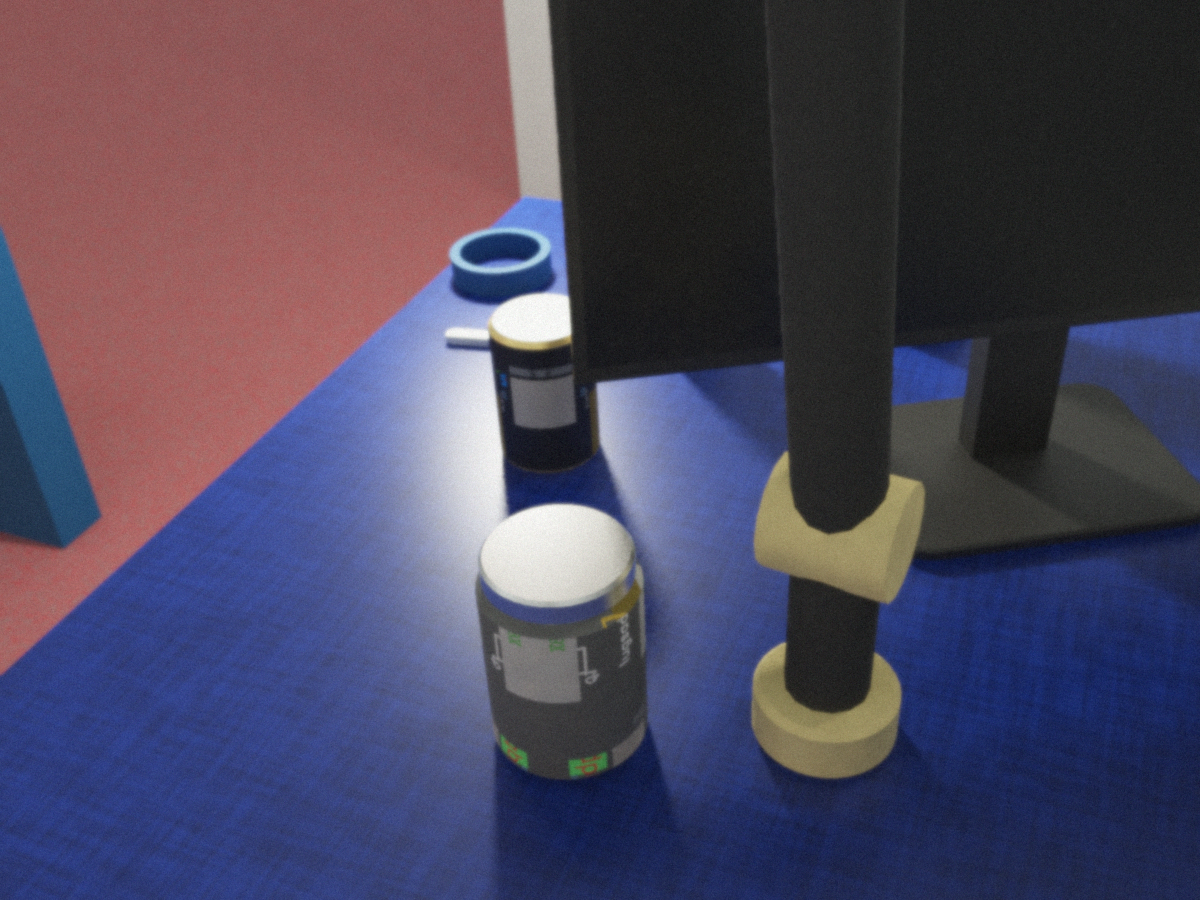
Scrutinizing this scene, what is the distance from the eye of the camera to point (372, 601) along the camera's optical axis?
0.79m

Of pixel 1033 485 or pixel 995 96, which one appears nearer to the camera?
pixel 995 96

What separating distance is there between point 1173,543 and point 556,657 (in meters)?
0.44

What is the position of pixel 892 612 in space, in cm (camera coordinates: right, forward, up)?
(17.9, 76.1, -10.0)

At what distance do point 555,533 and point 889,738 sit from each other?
20.8 centimetres

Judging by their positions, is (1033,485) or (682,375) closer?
(1033,485)

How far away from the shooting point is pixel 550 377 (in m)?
0.85

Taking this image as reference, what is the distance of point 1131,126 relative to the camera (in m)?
0.73

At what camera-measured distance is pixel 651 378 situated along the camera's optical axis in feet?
3.27

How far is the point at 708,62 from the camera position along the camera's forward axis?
673 mm

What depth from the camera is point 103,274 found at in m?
2.68

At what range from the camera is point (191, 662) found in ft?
2.47

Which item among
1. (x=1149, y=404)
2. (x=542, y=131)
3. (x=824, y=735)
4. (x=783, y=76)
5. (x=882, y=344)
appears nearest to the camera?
(x=783, y=76)

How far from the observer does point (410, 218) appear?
2849mm

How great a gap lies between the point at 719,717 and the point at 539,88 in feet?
7.31

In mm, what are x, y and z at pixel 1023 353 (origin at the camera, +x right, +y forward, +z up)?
(282, 826, 64)

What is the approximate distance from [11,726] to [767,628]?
0.45m
